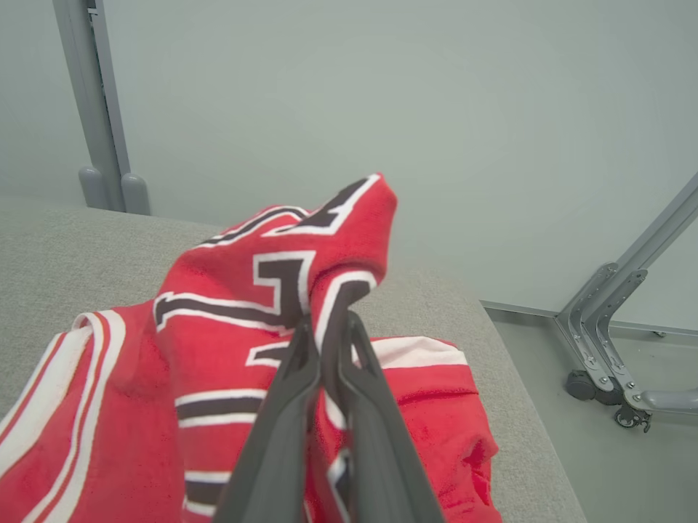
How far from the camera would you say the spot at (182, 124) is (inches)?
22.3 inches
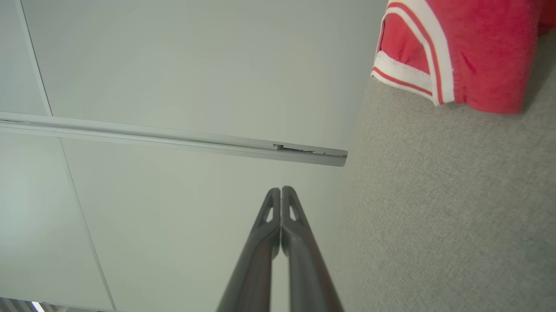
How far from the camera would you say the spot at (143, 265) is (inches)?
40.2 inches
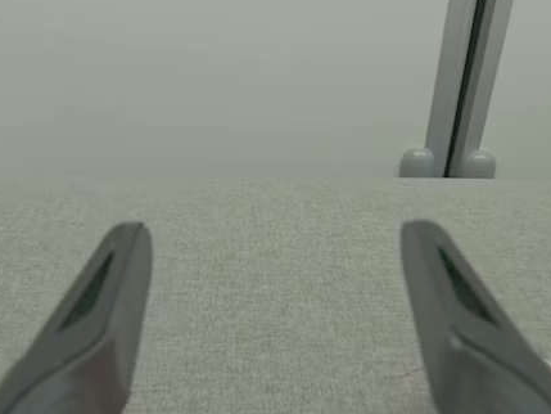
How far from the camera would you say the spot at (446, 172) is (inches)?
30.4 inches
